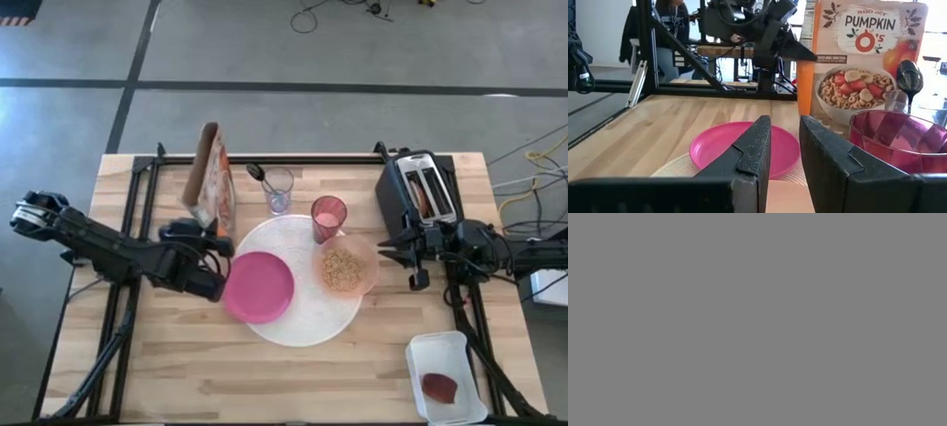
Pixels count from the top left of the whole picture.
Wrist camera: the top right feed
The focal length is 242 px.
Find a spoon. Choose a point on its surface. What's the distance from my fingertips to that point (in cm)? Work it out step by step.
Where the fingertips would meet: at (789, 130), depth: about 10.9 cm
Spoon: at (909, 77), depth: about 38.5 cm
Ahead = object depth - fingertip depth = 38.5 - 10.9 = 27.6 cm
Right of the fingertips: about 22.1 cm
Down from the fingertips: about -3.6 cm
Distance = sqrt(ahead^2 + right^2 + down^2) = sqrt(27.6^2 + 22.1^2 + (-3.6)^2) = 35.5 cm
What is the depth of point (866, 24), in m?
0.450
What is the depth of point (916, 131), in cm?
24.2
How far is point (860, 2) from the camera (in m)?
0.444
